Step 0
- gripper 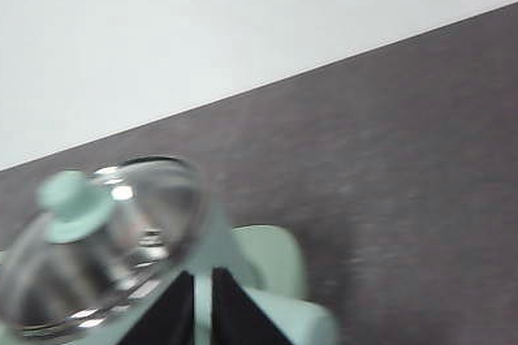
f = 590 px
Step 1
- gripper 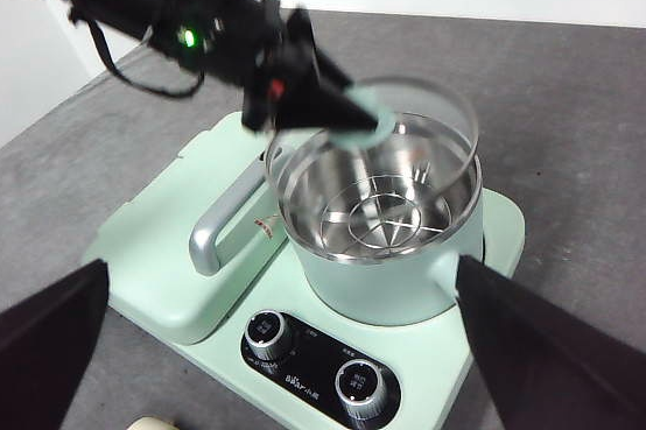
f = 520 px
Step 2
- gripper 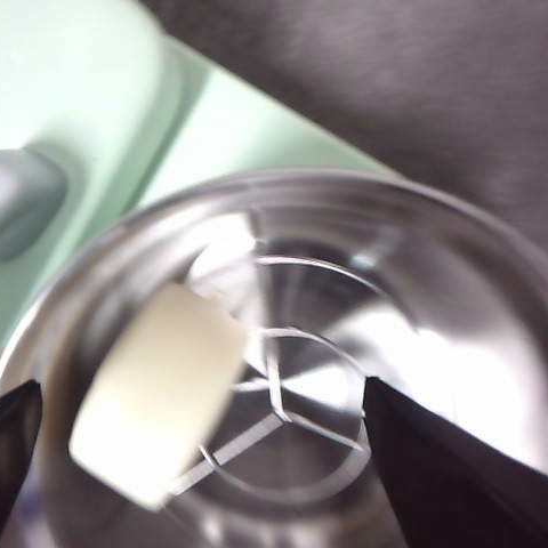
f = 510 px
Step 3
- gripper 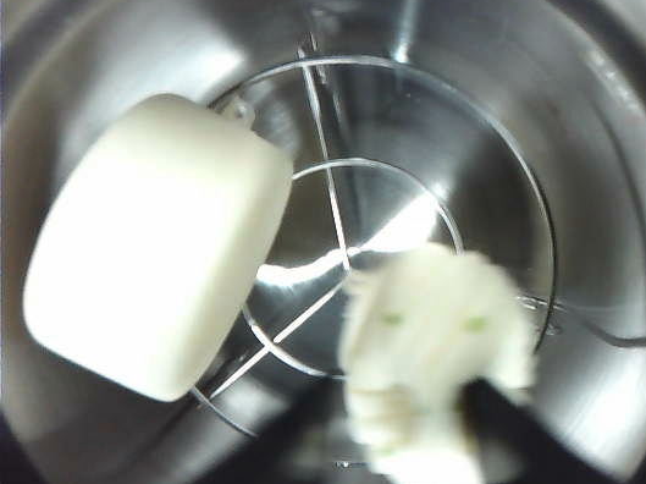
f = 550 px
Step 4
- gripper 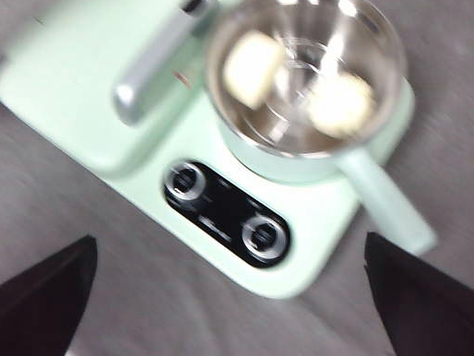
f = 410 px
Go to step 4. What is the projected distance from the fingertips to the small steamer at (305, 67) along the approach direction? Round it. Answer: About 0.27 meters
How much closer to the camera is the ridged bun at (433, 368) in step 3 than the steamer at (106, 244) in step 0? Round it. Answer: 0.29 meters
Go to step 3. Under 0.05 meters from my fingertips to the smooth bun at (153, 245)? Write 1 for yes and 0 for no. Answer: 0
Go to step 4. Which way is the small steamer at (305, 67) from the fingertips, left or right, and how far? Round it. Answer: Right 0.07 meters
